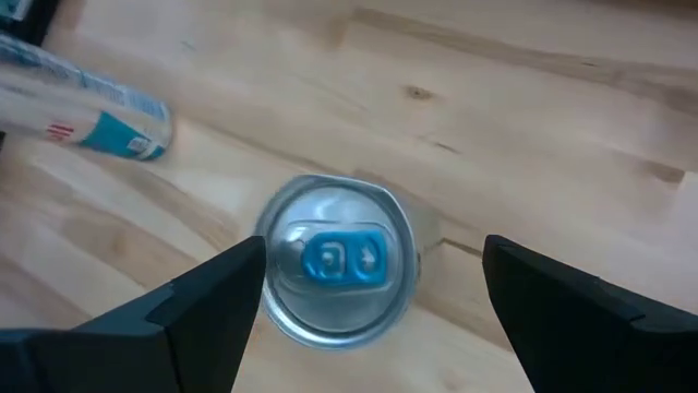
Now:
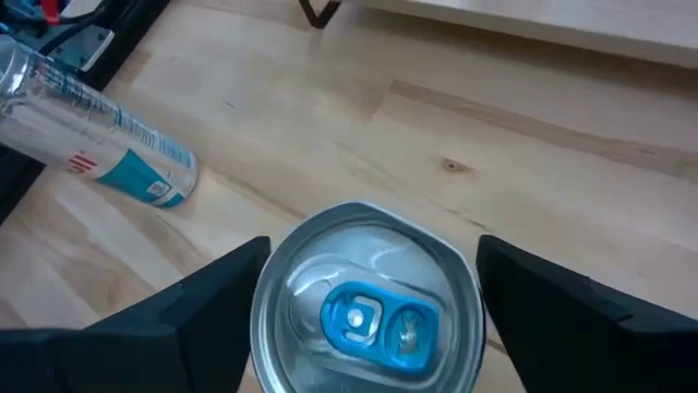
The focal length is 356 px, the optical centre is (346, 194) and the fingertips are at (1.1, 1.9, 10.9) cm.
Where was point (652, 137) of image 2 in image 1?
[595, 49]
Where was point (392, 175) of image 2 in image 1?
[363, 107]
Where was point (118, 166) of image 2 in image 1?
[95, 129]
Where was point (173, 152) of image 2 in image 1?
[145, 106]
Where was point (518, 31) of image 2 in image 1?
out of view
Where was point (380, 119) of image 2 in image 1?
[346, 51]
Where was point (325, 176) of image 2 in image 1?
[299, 114]
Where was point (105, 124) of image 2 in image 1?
[72, 89]
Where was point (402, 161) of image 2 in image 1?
[372, 92]
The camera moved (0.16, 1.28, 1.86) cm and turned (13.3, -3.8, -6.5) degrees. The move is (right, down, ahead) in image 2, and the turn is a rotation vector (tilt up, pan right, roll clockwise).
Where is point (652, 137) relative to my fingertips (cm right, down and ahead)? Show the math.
In image 1: (595, 49)
Lens distortion: small
Without the rotation = (595, 49) rotated by (-13.3, 3.8, 6.5) degrees = (627, 163)
Disparity in y = 163 − 137 = 26 px
Pixels from centre = 163 − 194 = -31 px
Depth = (focal length × move down − pixels from centre × move ahead) / disparity = (356 × 1.28 − (-31) × 1.86) / 26 = (455.68 − (-57.66)) / 26 = 513.34 / 26 = 19.7 cm
Right of the camera ≈ 17.2 cm
Down from the camera ≈ -3.2 cm
Offset = (right, down, depth) − fingertips = (17.2, -3.2, 19.7) − (1.1, 1.9, 10.9) = (16.1, -5.1, 8.8) cm
Is that point where the fingertips would close? no
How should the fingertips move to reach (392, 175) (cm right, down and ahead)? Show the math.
In image 1: (363, 107)
Lens distortion: small
Without the rotation = (363, 107) rotated by (-13.3, 3.8, 6.5) degrees = (391, 195)
Disparity in y = 195 − 175 = 20 px
Pixels from centre = 195 − 194 = 1 px
Depth = (focal length × move down − pixels from centre × move ahead) / disparity = (356 × 1.28 − 1 × 1.86) / 20 = (455.68 − 1.86) / 20 = 453.82 / 20 = 22.7 cm
Right of the camera = (x − centre x) × depth / focal length = (392 − 346) × 22.7 / 356 = 2.9 cm
Down from the camera = (y − centre y) × depth / focal length = (175 − 194) × 22.7 / 356 = -1.2 cm
Offset = (right, down, depth) − fingertips = (2.9, -1.2, 22.7) − (1.1, 1.9, 10.9) = (1.8, -3.1, 11.8) cm
Is that point where the fingertips would close? no
